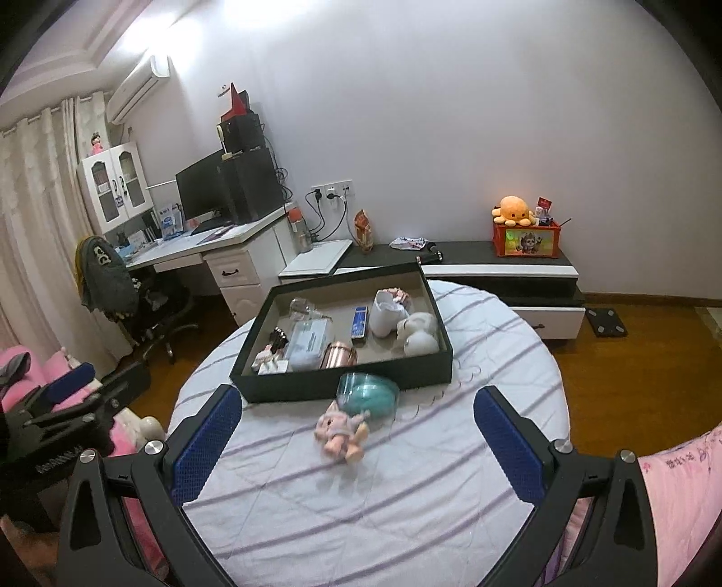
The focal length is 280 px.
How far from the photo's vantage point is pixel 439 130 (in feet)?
3.558

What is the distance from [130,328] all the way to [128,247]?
73.8 cm

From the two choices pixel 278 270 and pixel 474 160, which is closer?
pixel 474 160

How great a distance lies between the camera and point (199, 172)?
1.373 meters

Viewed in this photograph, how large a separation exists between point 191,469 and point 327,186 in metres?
1.531

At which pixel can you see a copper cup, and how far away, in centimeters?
(341, 352), 33.8 centimeters

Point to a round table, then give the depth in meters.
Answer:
[406,488], 0.216 meters

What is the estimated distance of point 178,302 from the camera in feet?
5.780

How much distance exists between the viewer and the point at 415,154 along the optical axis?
119.2cm

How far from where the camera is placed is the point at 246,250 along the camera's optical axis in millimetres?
1158

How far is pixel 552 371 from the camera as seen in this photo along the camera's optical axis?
0.919 feet

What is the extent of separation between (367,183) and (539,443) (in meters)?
1.461

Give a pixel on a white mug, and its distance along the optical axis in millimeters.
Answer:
(385, 312), 375 millimeters

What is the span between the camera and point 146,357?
168.1 centimetres

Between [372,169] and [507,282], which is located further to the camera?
[372,169]

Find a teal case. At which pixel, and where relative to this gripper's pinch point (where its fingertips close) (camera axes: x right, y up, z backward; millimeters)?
(370,393), offset (14, -51, -152)

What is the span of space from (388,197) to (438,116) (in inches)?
20.06

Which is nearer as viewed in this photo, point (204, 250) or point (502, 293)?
point (502, 293)

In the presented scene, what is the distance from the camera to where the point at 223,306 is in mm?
2145

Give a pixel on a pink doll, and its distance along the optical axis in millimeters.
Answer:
(343, 434), 245 millimeters

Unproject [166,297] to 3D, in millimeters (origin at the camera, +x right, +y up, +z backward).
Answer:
(-1323, 85, -1621)

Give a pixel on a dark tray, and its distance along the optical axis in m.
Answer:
(316, 384), 0.315 m

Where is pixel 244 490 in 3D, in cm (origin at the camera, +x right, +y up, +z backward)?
(-12.0, -19.3, -23.5)
